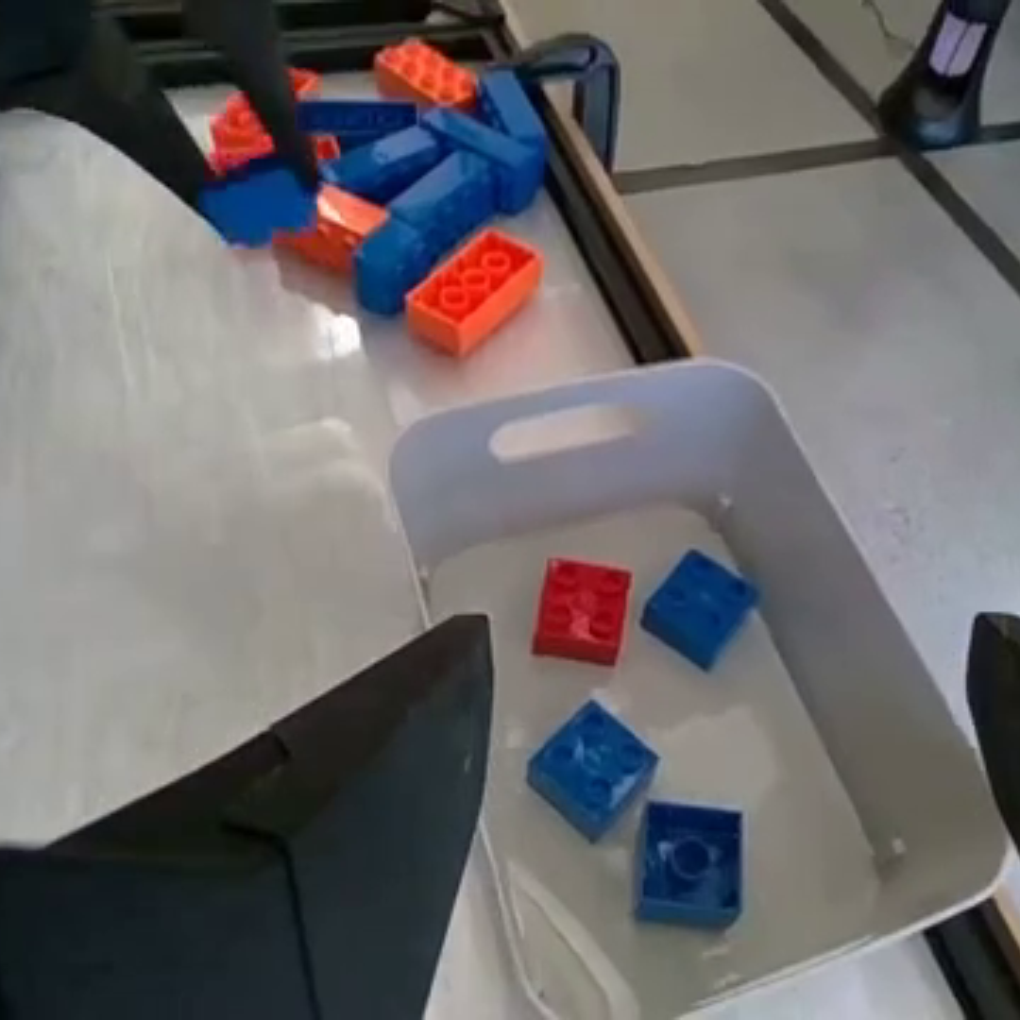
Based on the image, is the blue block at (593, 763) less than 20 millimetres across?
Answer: No
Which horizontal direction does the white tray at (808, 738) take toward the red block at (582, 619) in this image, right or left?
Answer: left
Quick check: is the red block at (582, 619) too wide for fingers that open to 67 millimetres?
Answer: No
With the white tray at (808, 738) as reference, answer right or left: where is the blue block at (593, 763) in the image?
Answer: left
